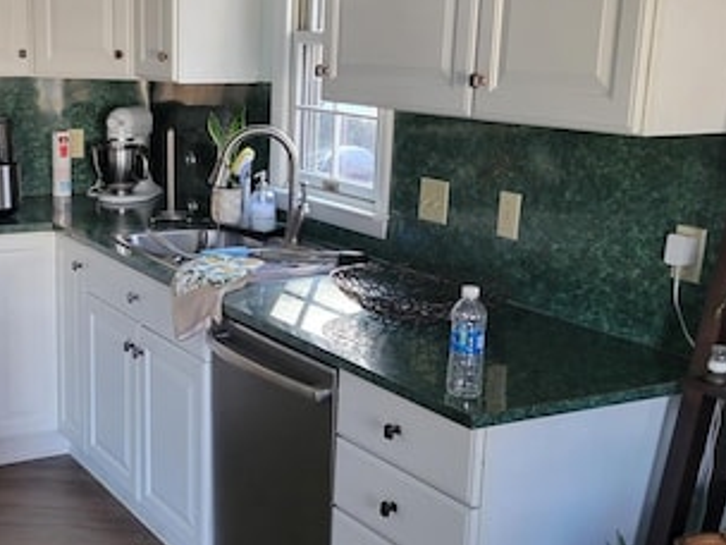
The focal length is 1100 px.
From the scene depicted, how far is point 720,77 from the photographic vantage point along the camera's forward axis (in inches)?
86.4

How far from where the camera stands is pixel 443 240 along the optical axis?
3072 mm

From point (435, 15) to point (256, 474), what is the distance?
1.18 meters

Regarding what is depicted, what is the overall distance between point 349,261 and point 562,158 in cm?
80

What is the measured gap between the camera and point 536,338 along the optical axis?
8.44 ft

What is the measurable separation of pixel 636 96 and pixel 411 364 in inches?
26.7

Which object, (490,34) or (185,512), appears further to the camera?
(185,512)

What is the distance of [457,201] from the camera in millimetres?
3015

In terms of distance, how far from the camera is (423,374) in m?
2.27

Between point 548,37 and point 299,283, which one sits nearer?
point 548,37

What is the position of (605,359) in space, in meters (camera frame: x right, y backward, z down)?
(0.51, -2.43, 0.19)

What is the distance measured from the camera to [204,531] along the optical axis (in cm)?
304

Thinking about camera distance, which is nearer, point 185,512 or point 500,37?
point 500,37

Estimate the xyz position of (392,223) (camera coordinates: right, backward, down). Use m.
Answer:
(0.08, -3.24, -0.14)

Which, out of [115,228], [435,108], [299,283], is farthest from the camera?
[115,228]

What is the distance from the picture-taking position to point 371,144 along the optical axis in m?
3.37

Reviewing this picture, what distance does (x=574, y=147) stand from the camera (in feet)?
8.70

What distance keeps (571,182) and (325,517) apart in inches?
38.1

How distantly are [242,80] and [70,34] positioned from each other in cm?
70

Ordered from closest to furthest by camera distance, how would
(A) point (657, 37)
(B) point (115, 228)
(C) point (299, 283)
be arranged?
(A) point (657, 37) < (C) point (299, 283) < (B) point (115, 228)

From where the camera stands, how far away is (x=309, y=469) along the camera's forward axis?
8.32ft

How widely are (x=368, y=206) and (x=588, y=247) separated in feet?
2.94

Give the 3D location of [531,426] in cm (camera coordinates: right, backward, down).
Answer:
(31, -213, 29)
